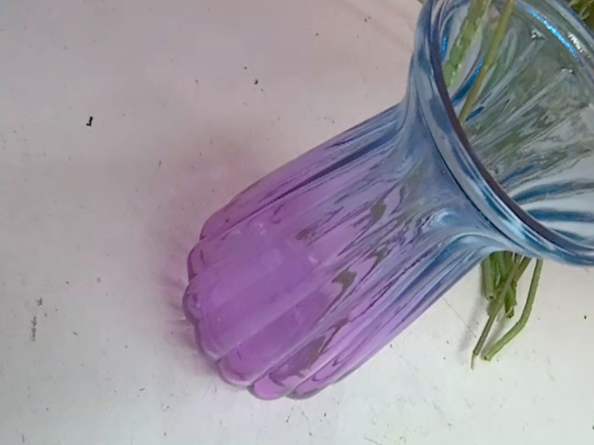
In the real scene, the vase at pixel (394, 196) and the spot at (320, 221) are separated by four centimetres, point to point.
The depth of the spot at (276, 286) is twenty-seven centimetres.
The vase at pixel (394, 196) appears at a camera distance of twenty-one centimetres.
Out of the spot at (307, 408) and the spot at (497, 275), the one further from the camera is the spot at (497, 275).
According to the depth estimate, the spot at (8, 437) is twenty-nine centimetres from the camera.
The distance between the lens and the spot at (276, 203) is twenty-seven centimetres.
